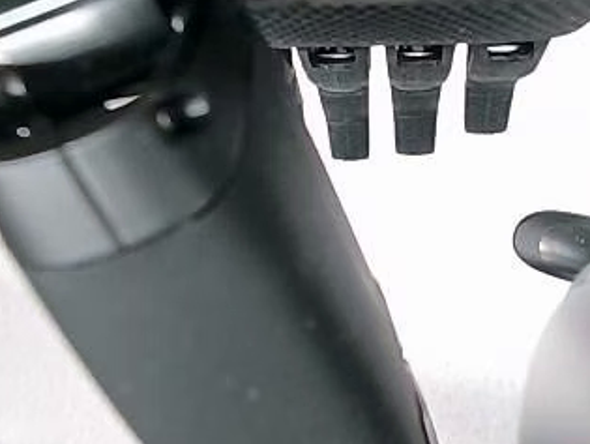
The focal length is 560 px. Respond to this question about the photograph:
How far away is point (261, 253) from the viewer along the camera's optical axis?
66 mm

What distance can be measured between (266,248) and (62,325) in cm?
2.5

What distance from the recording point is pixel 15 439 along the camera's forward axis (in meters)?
0.835

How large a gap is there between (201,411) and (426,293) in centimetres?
53.1

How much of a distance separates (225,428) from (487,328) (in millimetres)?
529

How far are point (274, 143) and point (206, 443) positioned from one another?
0.041 m

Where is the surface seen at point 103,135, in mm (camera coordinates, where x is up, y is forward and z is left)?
(8, 55, 18)

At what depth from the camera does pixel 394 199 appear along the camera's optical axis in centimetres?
58.9

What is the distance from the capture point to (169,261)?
6.2cm

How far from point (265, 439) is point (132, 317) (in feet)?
0.085

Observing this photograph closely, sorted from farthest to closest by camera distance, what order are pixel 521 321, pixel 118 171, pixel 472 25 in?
pixel 521 321, pixel 472 25, pixel 118 171

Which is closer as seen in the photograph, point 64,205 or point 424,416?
point 64,205

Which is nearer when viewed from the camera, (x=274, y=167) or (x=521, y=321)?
(x=274, y=167)

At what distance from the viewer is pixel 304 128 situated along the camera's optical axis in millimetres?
73

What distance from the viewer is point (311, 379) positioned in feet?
0.246

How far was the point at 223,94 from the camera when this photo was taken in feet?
0.201

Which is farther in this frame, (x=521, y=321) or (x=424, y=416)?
(x=521, y=321)

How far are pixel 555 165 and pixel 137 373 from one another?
0.531 meters

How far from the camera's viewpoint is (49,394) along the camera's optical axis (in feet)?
2.616

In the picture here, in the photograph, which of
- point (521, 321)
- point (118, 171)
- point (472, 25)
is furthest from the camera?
point (521, 321)

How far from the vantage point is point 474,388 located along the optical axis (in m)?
0.564

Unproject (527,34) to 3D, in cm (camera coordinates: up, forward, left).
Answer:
(2.9, 8.3, -3.5)

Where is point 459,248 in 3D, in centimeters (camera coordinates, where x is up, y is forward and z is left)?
(-2.6, 56.4, -16.8)
